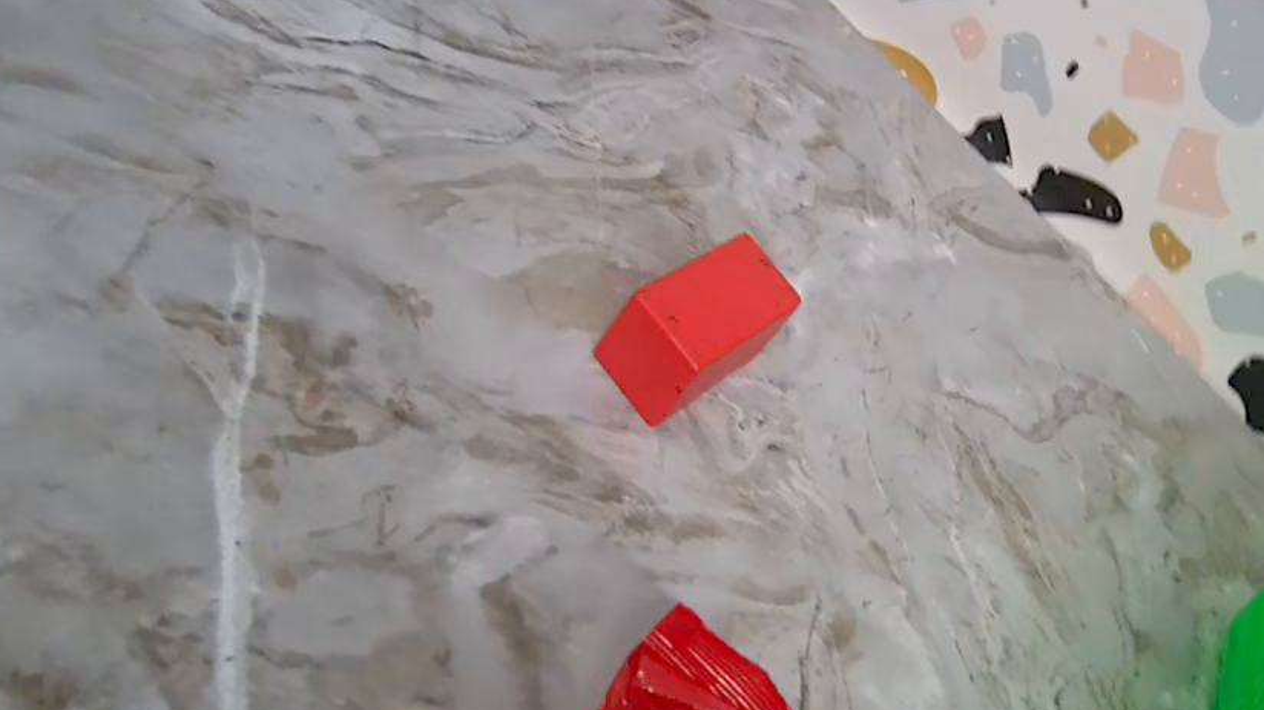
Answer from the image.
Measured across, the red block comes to 3.1 cm.
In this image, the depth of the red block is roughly 28.9 cm.
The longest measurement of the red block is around 6.0 cm.
